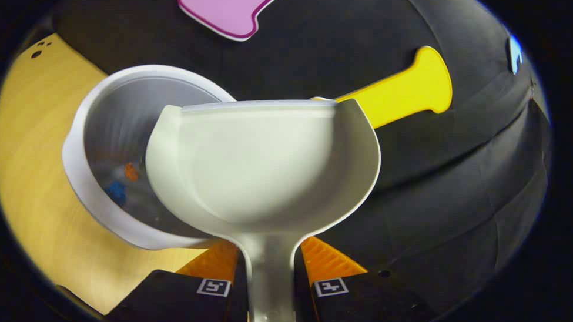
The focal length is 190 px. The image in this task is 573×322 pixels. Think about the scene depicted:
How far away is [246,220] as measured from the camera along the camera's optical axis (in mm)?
136

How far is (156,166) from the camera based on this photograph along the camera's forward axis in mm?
122

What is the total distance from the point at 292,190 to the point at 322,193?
25 mm

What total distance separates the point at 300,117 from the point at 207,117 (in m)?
0.089

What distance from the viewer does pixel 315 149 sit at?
16.2 centimetres

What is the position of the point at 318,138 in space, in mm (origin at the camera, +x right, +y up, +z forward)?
(29, 22, 165)

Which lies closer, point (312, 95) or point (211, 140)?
point (211, 140)

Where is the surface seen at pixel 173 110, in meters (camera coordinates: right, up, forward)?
(-0.111, 0.056, 0.155)

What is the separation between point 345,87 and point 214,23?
23.2 centimetres

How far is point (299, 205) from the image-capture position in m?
0.146

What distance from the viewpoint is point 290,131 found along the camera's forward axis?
0.164 meters

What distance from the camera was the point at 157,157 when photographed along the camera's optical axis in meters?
0.128

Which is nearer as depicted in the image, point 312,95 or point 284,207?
point 284,207

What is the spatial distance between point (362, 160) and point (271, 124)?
87 mm

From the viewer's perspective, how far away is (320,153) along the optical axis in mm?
162

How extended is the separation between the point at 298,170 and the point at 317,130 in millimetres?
44

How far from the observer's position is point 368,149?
0.149m

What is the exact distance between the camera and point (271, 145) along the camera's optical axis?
0.160 metres

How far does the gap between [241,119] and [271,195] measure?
8.2 centimetres

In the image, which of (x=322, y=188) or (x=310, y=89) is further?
(x=310, y=89)

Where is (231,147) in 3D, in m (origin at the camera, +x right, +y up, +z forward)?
(-0.047, 0.013, 0.157)
